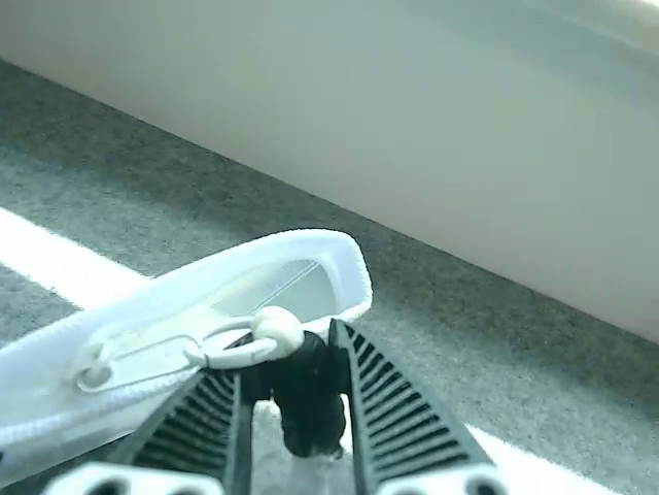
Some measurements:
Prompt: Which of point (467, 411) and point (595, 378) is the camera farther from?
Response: point (595, 378)

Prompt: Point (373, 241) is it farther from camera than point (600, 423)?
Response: yes

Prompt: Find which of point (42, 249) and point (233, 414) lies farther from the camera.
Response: point (42, 249)

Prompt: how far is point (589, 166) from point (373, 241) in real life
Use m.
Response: 0.202 m

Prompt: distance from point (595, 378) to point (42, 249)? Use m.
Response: 0.475 m

